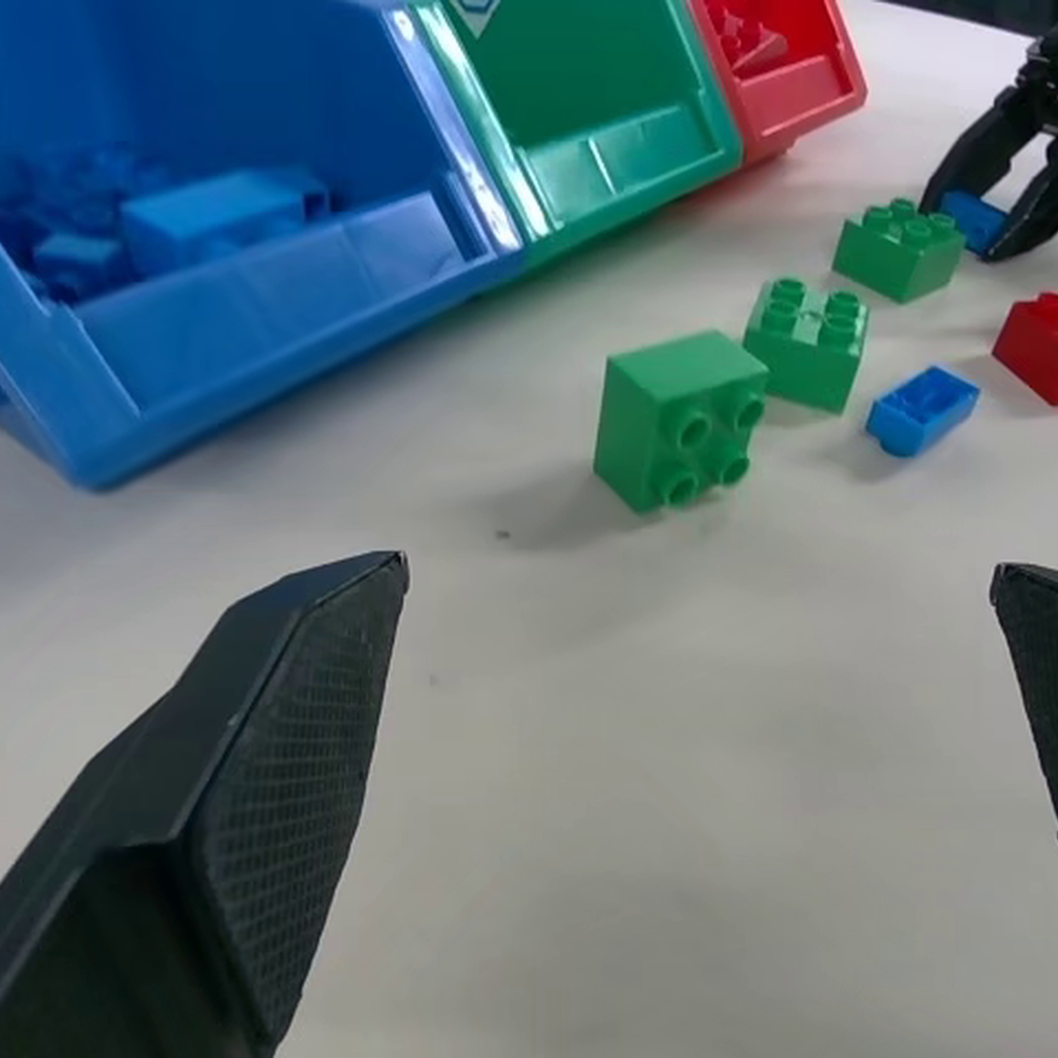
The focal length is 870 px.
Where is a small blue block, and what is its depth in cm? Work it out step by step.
Location: (929, 406)
Edge pixels: (902, 383), (942, 436)
Size in the image = sqrt((942 - 902)**2 + (436 - 383)**2) = 66 px
Actual size ~ 1.8 cm
Distance from the camera = focal length * actual size / size in the image = 870 * 1.8 / 66 = 23.7 cm
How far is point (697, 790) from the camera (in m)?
0.142
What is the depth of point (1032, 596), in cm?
9.4
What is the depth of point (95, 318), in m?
0.148
